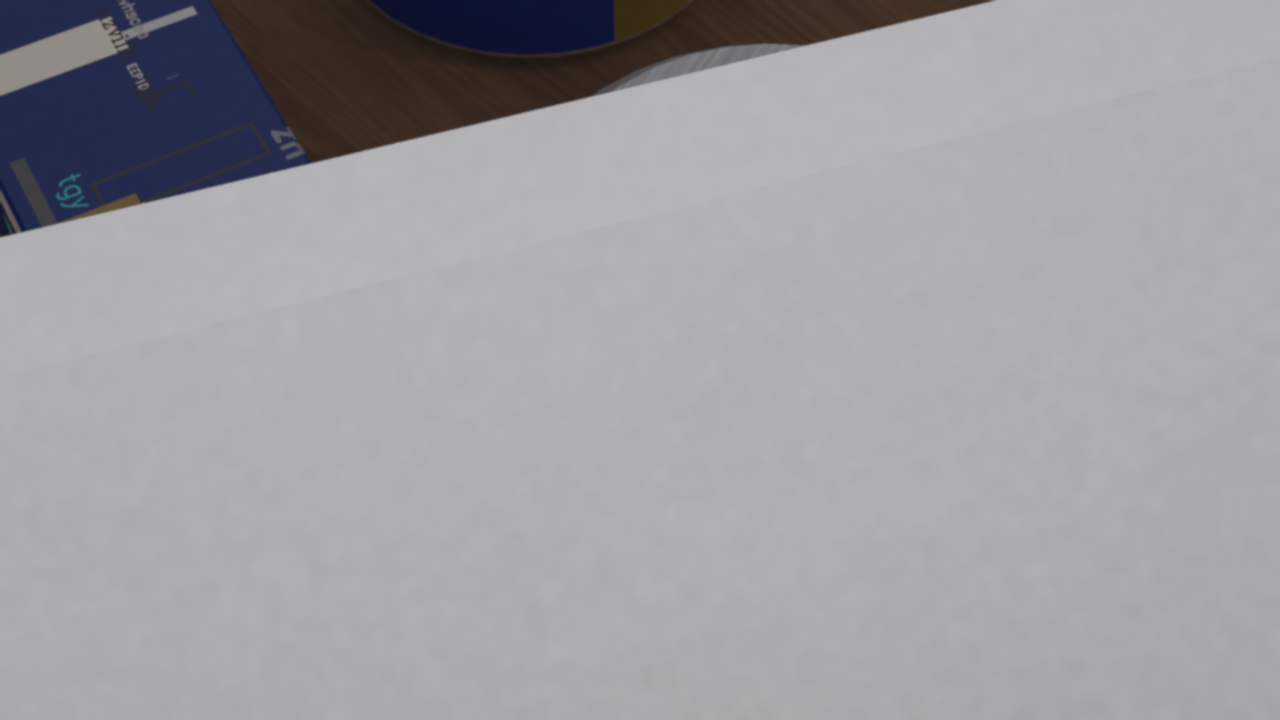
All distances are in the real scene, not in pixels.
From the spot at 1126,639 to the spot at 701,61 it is one hundred four millimetres.
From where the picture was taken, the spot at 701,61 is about two hundred seventy-nine millimetres away.
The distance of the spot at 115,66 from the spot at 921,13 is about one hundred sixty-five millimetres.
